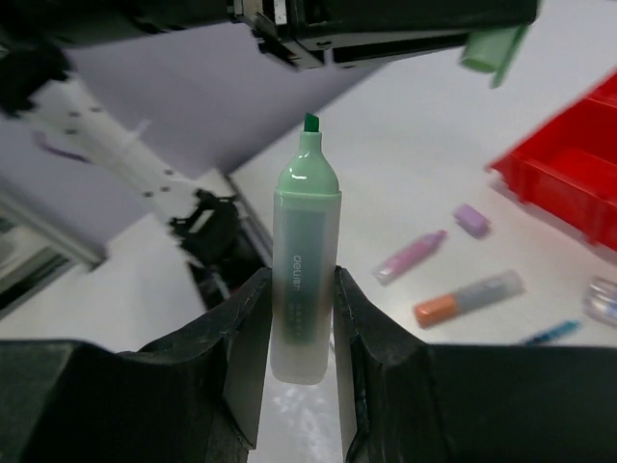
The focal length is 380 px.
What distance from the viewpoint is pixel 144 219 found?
0.77m

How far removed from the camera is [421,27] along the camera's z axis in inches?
5.01

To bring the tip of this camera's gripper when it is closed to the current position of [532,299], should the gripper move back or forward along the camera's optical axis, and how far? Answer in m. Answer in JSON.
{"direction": "forward", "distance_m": 0.242}

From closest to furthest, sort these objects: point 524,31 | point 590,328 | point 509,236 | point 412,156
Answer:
point 524,31 < point 590,328 < point 509,236 < point 412,156

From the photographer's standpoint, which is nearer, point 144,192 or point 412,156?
point 144,192

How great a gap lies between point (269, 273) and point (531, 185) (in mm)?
399

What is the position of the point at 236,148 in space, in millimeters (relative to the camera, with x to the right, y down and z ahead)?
(-166, -166, 778)

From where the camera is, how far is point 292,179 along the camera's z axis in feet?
0.43

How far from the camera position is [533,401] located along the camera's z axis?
3.1cm

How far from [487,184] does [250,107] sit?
0.47 metres

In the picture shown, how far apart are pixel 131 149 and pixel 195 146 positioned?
1.020ft

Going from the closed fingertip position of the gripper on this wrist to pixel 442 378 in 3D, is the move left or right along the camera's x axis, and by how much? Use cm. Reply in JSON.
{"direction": "right", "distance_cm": 1.6}

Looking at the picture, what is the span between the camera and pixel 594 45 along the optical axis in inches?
22.69

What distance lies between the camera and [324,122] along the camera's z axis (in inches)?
29.09

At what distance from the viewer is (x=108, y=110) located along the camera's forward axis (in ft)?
2.07

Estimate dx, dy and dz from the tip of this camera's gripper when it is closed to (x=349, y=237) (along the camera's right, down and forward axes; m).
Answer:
(0.052, -0.006, 0.390)

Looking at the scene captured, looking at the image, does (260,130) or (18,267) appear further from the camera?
(18,267)

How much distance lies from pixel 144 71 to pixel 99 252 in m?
0.36

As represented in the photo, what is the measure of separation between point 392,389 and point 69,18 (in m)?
0.21

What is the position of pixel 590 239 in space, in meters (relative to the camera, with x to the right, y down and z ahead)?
(0.288, 0.012, 0.395)

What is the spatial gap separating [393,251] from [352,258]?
5.7 centimetres

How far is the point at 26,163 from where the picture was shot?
24.34 inches

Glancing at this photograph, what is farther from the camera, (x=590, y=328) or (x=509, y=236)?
(x=509, y=236)

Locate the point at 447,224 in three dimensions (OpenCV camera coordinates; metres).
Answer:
(0.169, -0.006, 0.488)

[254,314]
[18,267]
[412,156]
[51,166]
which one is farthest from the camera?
[18,267]

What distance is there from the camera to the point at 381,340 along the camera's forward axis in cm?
7.9

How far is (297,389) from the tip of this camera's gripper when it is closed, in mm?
321
